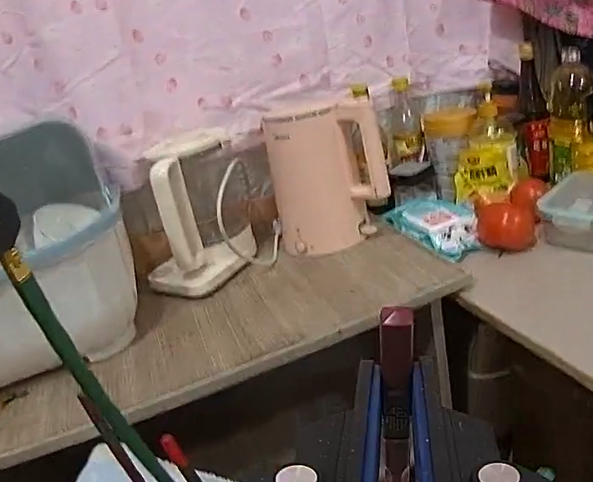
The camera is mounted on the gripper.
**Question:** Estimate the real-world distance between point (241, 449) and point (388, 121). Roughly is fine. Write numbers in words.
**Answer:** seventy centimetres

**Question:** Work out how far point (468, 114) is from point (149, 347). Roughly is fine. Write numbers in words.
**Answer:** sixty-six centimetres

**Question:** What distance separates point (241, 449) from the camera? Roughly is fine. Write numbers in words.
**Answer:** ninety-four centimetres

**Question:** Give me the range from the camera to point (116, 311). Roughly is fine. Write numbers in words.
**Answer:** sixty-six centimetres

**Question:** Which is farther away in this picture, point (575, 346) or point (468, 114)?
**Answer:** point (468, 114)

**Question:** From the camera's point of view, is point (388, 121) or point (149, 347) farther away?
**Answer:** point (388, 121)

**Question:** Does point (139, 155) fall at a range of less than 200 centimetres from the camera? (yes/no)
**Answer:** yes

